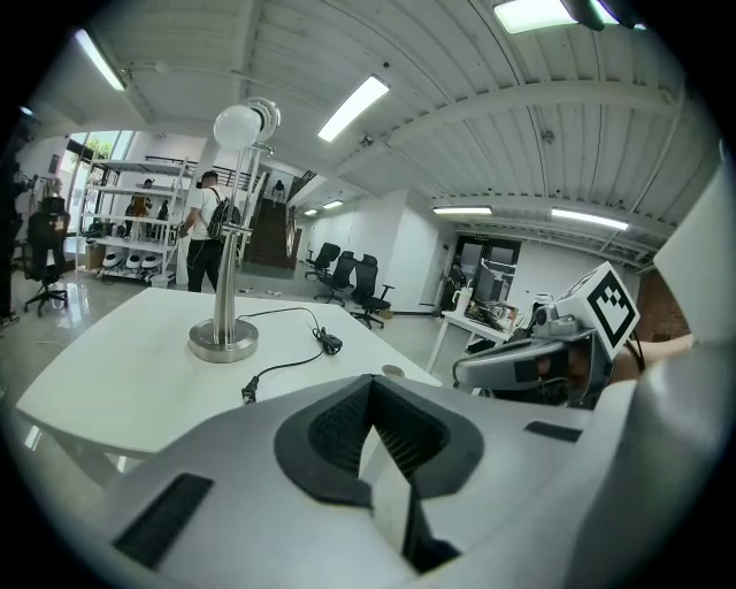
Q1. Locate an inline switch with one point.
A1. (329, 342)

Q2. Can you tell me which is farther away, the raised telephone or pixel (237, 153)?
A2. I can't see the raised telephone here.

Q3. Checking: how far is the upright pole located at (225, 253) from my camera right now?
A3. The camera is 0.26 meters from the upright pole located at (225, 253).

